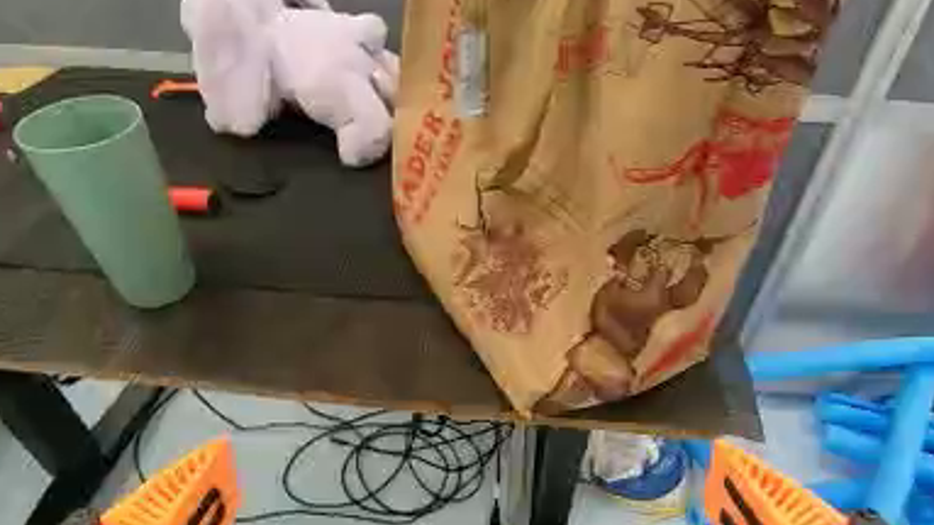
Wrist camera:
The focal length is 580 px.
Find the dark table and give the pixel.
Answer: column 284, row 323
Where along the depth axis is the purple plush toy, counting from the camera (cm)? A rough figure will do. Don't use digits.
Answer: Sixty-eight centimetres
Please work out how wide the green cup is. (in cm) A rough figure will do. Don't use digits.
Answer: Eight centimetres
